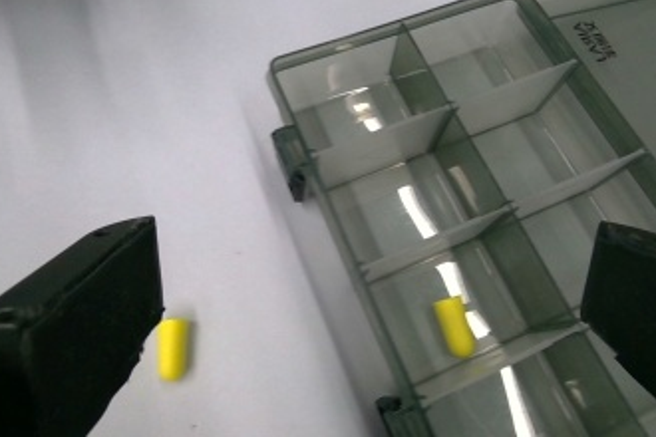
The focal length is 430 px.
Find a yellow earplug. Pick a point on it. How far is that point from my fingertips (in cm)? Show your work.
Where the fingertips would meet: at (361, 223), depth ≈ 11.2 cm
Yellow earplug: at (450, 308), depth ≈ 18.2 cm
Ahead = object depth − fingertip depth = 18.2 − 11.2 = 7.0 cm
Right of the fingertips ≈ 4.3 cm
Down from the fingertips ≈ 4.0 cm
Straight-line distance = √(ahead² + right² + down²) = √(7.0² + 4.3² + 4.0²) = 9.1 cm
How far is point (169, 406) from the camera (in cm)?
17.7
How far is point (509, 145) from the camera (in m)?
0.219
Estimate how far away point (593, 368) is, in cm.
15.1
